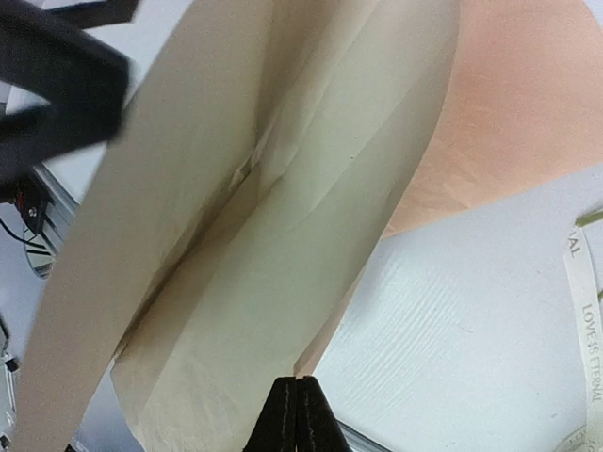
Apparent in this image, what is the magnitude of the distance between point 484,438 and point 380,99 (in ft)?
1.06

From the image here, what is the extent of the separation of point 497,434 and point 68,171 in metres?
0.57

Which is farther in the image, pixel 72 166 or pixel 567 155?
pixel 72 166

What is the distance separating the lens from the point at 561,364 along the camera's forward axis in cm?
20.2

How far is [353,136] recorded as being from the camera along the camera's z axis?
0.22 metres

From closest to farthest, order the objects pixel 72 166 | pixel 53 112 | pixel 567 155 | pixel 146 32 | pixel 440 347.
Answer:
pixel 53 112
pixel 567 155
pixel 440 347
pixel 146 32
pixel 72 166

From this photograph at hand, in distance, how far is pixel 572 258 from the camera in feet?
0.63

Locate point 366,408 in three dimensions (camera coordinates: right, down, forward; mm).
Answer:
(67, 169, 266)

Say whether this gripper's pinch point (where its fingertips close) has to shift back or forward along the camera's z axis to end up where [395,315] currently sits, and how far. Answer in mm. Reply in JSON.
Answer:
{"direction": "forward", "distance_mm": 151}

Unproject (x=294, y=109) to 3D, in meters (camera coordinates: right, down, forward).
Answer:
(0.000, -0.087, 0.232)

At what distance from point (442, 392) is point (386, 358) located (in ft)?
0.21

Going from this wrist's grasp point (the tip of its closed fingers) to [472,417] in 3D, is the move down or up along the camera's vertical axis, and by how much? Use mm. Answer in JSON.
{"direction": "down", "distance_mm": 126}

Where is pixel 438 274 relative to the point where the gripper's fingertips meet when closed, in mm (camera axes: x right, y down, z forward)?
(107, -15, 136)

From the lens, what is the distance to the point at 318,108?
227 millimetres

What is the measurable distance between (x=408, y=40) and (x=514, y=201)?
14.3 centimetres

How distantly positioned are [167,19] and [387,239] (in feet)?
0.98

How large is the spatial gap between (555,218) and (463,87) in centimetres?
12.3

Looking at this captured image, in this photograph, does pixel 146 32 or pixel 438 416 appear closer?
pixel 438 416

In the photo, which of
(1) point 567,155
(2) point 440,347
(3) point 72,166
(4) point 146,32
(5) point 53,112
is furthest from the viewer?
(3) point 72,166

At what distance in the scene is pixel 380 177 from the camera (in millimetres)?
228

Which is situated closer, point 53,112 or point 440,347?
point 53,112

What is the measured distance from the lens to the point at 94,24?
9.7 centimetres

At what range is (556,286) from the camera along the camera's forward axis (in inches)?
7.80

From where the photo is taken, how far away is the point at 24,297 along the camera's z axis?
42.9cm

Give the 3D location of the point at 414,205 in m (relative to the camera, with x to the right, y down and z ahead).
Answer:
(0.088, -0.015, 0.228)

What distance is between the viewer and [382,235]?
0.784 ft

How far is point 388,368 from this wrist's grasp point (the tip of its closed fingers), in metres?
0.19
